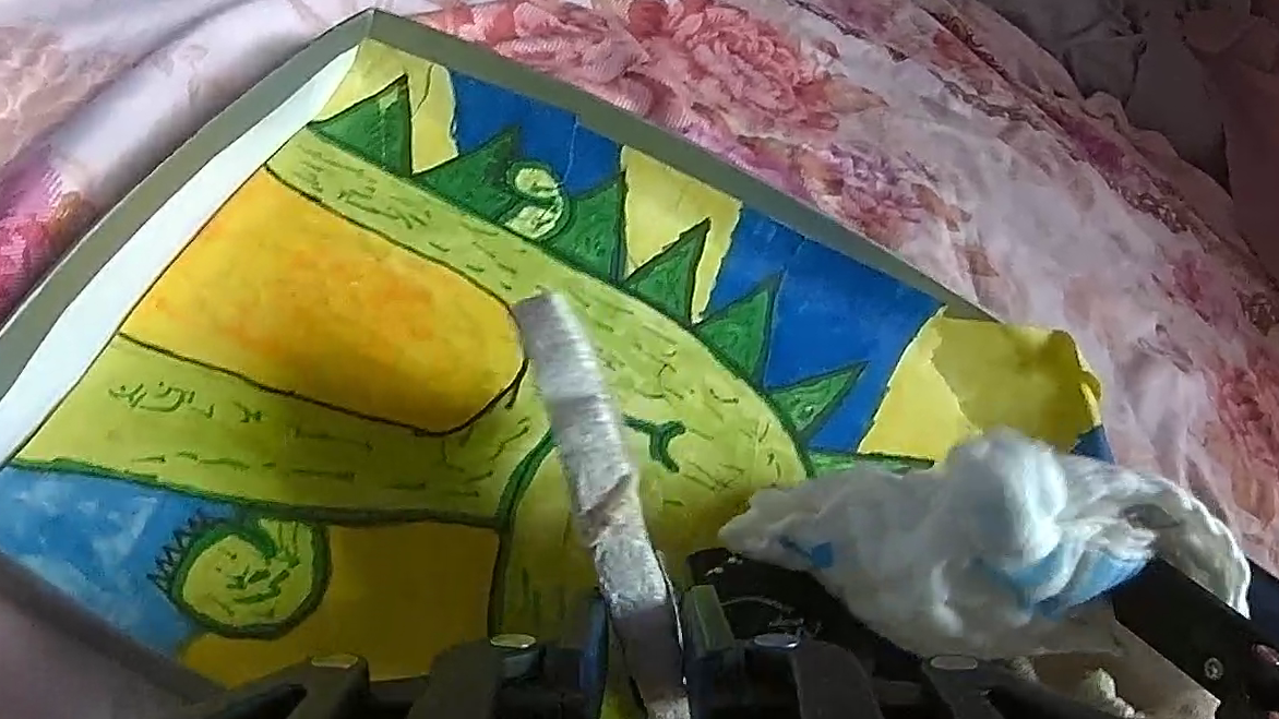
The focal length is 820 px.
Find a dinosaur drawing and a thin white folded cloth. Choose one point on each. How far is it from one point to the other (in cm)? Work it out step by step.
Dinosaur drawing: at (294, 297), depth: about 22.1 cm
Thin white folded cloth: at (601, 501), depth: about 13.6 cm
Offset in the image plane: about 10.8 cm
Depth offset = 22.1 - 13.6 = 8.5 cm
Total distance = sqrt(offset in the image plane^2 + depth offset^2) = sqrt(10.8^2 + 8.5^2) = 13.7 cm
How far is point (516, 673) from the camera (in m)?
0.094
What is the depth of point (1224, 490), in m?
0.402
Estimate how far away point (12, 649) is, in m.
0.131
